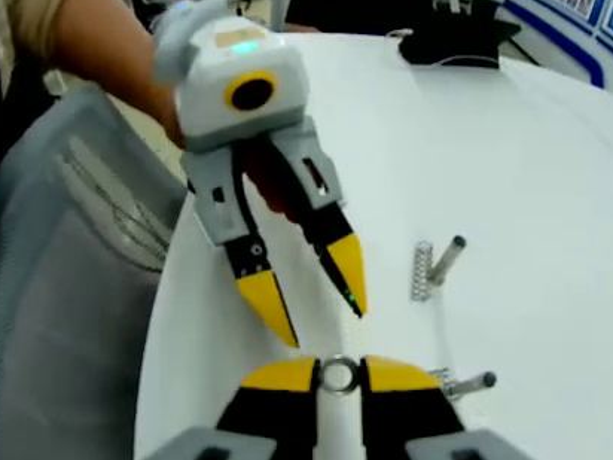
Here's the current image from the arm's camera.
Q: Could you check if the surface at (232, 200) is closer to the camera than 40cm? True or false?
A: true
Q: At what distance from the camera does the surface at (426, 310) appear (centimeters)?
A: 23.7cm
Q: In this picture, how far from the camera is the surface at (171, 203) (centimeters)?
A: 30.9cm
